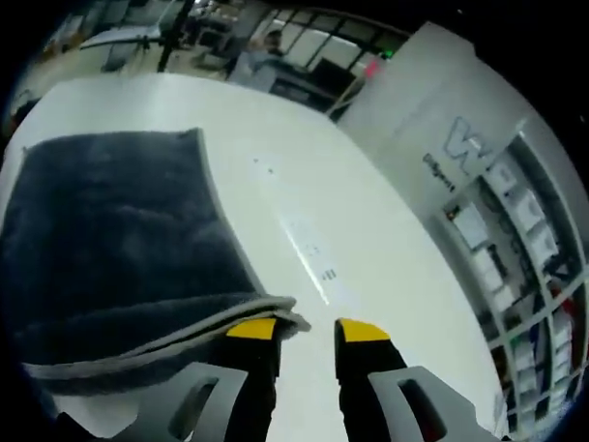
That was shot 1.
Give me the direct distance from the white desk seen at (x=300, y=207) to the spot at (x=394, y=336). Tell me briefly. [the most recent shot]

That's roughly 25.7 centimetres.

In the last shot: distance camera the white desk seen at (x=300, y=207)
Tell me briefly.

The white desk seen at (x=300, y=207) sits about 33.1 centimetres away.

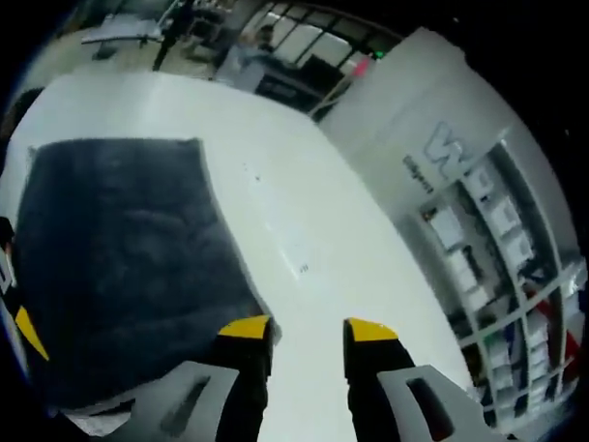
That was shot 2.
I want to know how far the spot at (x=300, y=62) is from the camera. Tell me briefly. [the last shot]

I'd estimate 338.7 centimetres.

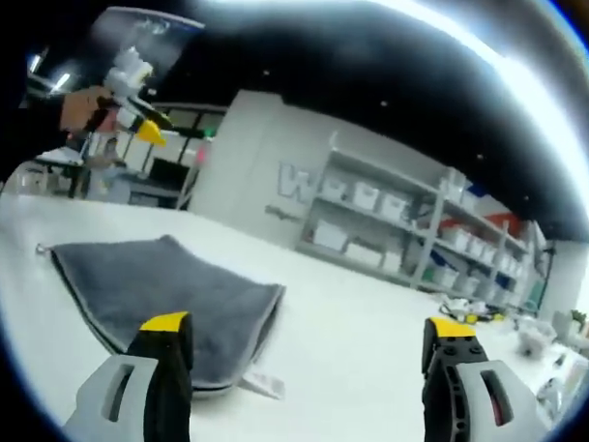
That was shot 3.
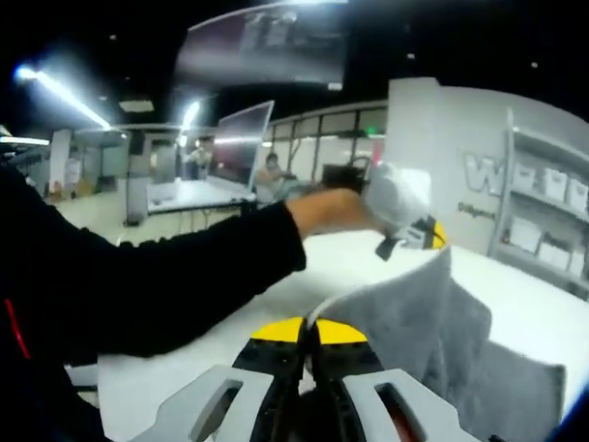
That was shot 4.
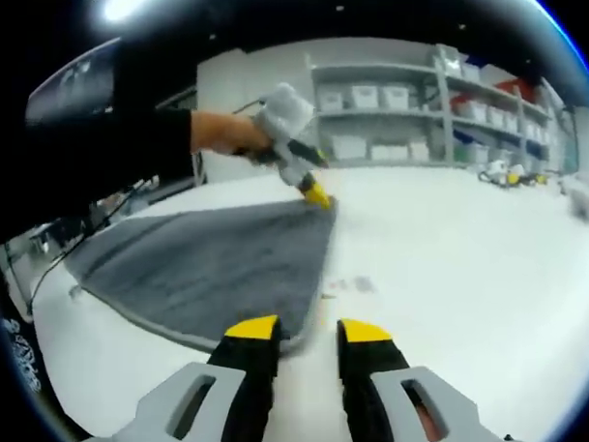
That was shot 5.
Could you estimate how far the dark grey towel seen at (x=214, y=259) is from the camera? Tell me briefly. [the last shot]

Its depth is about 21.3 centimetres.

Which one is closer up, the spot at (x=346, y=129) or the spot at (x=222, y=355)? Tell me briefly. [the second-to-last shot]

The spot at (x=222, y=355) is nearer the lens.

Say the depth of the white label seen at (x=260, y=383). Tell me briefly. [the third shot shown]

I'd say 16.2 centimetres.

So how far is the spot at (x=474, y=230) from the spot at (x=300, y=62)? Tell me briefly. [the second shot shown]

The distance is about 432.3 centimetres.

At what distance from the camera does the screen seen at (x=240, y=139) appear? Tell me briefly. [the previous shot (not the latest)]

Approximately 54.6 centimetres.

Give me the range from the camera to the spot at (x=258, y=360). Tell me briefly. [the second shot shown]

Roughly 6.6 centimetres from the viewpoint.

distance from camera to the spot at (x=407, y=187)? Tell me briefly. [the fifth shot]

Around 48.6 centimetres.

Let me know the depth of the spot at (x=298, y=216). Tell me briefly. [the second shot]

The spot at (x=298, y=216) sits about 41.5 centimetres away.

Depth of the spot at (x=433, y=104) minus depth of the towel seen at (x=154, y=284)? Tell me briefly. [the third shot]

By about 156.6 centimetres.

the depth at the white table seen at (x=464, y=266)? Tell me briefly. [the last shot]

Its depth is about 14.5 centimetres.

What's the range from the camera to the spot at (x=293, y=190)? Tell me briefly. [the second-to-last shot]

The camera is 237.8 centimetres from the spot at (x=293, y=190).

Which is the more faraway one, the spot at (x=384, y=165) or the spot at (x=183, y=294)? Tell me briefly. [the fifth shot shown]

Probably the spot at (x=384, y=165).

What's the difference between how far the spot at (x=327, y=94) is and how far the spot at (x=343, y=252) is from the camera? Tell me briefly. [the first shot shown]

Depth difference is 184.9 centimetres.

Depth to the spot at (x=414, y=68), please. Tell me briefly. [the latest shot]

Close to 147.7 centimetres.

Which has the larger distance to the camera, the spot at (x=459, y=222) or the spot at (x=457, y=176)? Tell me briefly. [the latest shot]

The spot at (x=457, y=176) is further.

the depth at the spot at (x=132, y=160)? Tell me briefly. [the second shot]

Maybe 22.6 centimetres.

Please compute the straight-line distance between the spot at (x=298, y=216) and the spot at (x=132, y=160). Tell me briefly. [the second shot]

approx 32.4 centimetres

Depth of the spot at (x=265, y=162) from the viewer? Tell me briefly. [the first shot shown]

36.3 centimetres from the camera.

